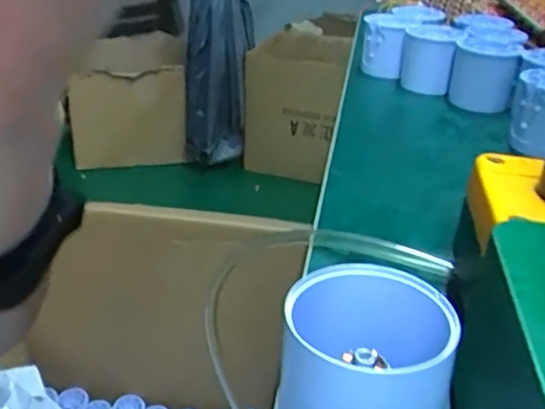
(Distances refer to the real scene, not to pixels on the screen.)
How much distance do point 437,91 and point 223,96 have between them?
4.929 ft

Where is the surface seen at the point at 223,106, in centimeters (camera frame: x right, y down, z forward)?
(-16.7, -33.6, 198.1)

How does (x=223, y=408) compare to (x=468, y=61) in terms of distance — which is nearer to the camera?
(x=468, y=61)

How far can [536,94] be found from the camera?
41.8 cm

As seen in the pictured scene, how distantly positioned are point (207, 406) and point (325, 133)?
105.9 cm

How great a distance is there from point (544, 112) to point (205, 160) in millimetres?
1633

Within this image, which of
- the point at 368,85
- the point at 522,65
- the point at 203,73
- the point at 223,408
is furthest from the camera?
the point at 203,73

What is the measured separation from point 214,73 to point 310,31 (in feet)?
1.546

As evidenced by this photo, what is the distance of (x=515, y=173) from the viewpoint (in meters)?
0.248

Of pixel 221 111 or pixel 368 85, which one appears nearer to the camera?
pixel 368 85

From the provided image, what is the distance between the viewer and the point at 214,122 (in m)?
1.931

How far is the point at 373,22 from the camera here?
0.538 metres

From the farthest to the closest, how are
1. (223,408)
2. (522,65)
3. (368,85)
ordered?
1. (223,408)
2. (368,85)
3. (522,65)

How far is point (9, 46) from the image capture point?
0.347ft

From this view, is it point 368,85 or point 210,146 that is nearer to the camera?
point 368,85

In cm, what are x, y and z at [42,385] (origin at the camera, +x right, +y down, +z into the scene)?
(-40.6, 32.1, 101.5)

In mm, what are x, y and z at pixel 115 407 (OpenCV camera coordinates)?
(-293, 379, 1072)

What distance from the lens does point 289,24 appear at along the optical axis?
2366mm

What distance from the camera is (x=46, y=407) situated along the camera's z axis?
100.6cm

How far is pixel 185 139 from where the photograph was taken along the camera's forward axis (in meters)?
2.055

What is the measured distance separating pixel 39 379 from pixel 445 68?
34.11 inches

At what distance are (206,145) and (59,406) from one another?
107.3 centimetres

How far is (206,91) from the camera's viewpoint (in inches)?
76.14
